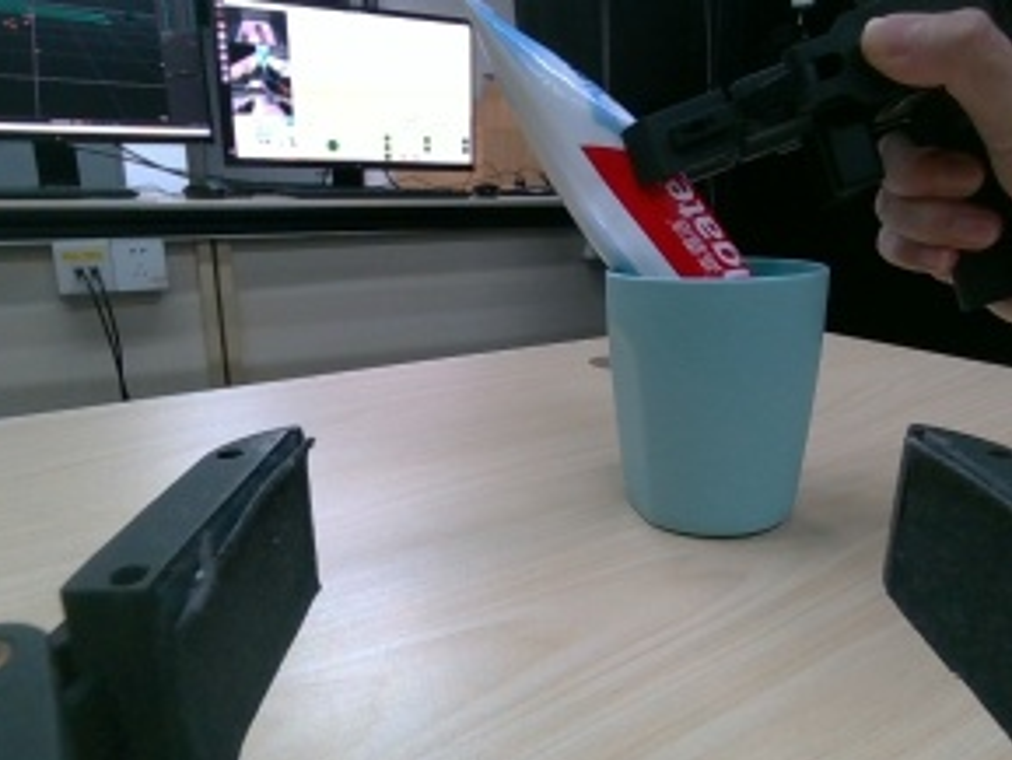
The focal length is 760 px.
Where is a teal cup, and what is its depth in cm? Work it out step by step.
Pixel: (712, 341)
Endpoints: (614, 397), (810, 397)
Span in pixels = 810 - 614 = 196 px
Real span: about 7.4 cm
Distance from the camera = focal length * real span / span in pixels = 760 * 7.4 / 196 = 28.7 cm
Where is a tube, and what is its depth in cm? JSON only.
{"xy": [653, 229], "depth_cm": 29.2}
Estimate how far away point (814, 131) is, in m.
0.272
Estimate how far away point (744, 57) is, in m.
1.496
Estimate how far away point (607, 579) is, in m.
0.272
